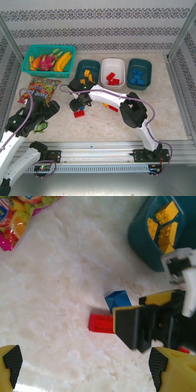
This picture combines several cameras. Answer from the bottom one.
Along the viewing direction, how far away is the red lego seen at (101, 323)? about 29.5 cm
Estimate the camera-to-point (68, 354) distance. about 28.1 cm
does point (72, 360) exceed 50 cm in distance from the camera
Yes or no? no
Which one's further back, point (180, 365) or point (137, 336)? point (137, 336)
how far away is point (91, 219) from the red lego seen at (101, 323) about 20.5 cm
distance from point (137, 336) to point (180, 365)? about 13.7 cm
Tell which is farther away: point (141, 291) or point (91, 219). point (141, 291)
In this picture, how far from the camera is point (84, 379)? about 29.6 cm
